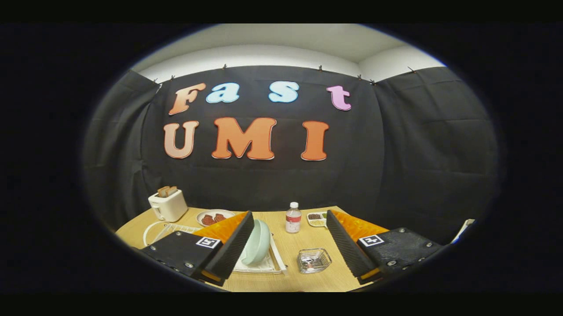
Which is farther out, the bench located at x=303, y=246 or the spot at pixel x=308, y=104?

The spot at pixel x=308, y=104.

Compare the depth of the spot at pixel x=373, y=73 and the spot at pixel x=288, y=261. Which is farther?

The spot at pixel x=373, y=73.

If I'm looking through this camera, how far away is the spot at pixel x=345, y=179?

84 centimeters.

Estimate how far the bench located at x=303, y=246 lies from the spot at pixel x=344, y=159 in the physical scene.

61 centimeters.

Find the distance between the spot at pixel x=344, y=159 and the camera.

83 centimeters.

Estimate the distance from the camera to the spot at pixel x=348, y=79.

79 centimeters.

